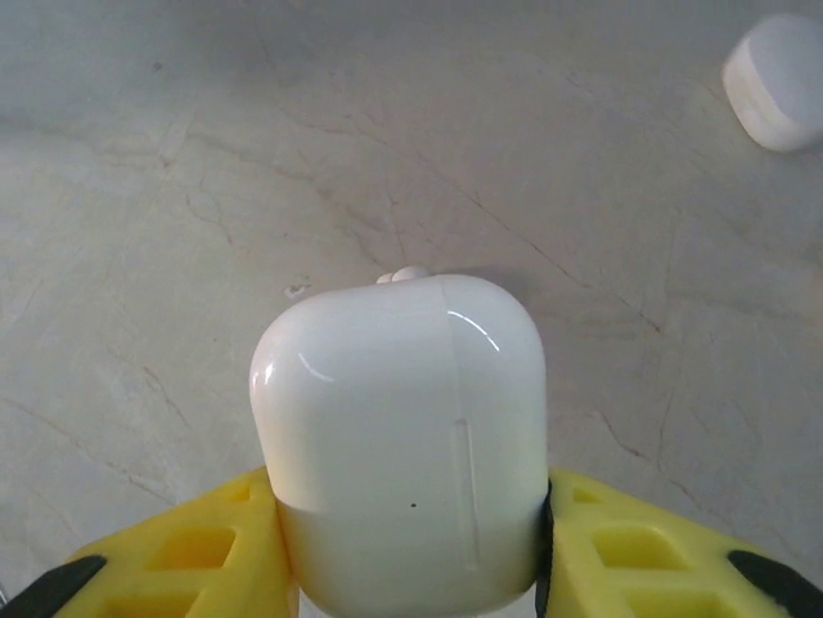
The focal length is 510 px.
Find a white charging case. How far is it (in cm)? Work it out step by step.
Location: (399, 393)
Edge pixels: (264, 454), (545, 441)
Size in the image = √((545 - 264)² + (454 - 441)²) = 281 px
Physical size ≈ 4.1 cm
Distance from the camera = focal length × physical size / size in the image = 510 × 4.1 / 281 = 7.4 cm
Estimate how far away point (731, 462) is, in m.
0.207
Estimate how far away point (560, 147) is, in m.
0.238
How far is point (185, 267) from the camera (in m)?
0.226
